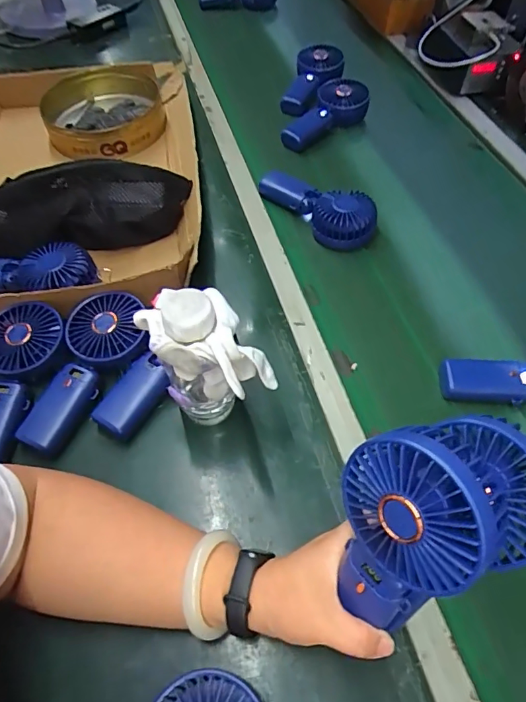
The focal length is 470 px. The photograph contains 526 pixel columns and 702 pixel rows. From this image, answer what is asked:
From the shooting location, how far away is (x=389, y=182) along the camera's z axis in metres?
0.79

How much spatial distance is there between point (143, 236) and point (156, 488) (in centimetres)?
32.3

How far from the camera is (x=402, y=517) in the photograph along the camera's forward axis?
259 mm

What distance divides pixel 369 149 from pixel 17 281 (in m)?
0.60

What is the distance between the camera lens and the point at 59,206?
1.826 ft

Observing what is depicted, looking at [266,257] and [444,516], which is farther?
[266,257]

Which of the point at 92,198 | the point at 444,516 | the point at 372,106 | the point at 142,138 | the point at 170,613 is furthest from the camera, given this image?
the point at 372,106

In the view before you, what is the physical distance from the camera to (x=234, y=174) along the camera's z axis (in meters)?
0.73

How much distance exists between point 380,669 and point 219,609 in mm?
139

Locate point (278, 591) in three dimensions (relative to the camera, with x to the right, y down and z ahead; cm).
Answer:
(1.1, 16.6, 32.5)

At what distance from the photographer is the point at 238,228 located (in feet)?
2.11

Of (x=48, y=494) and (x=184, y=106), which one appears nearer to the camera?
(x=48, y=494)

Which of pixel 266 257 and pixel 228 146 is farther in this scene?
pixel 228 146

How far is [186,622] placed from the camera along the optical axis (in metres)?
0.35

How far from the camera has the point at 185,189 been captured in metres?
0.62

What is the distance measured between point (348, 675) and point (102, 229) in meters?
0.51

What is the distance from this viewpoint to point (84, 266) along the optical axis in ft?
1.81

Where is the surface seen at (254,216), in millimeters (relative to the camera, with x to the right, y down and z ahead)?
(-12, -190, 667)

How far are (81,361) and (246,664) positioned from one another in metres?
0.31

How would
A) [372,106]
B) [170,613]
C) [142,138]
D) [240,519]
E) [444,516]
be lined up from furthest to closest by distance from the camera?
[372,106], [142,138], [240,519], [170,613], [444,516]

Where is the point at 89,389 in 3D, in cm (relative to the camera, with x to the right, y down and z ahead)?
(-17.5, 3.9, 47.7)

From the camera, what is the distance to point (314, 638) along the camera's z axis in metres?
0.31

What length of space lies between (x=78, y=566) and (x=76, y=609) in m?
0.04
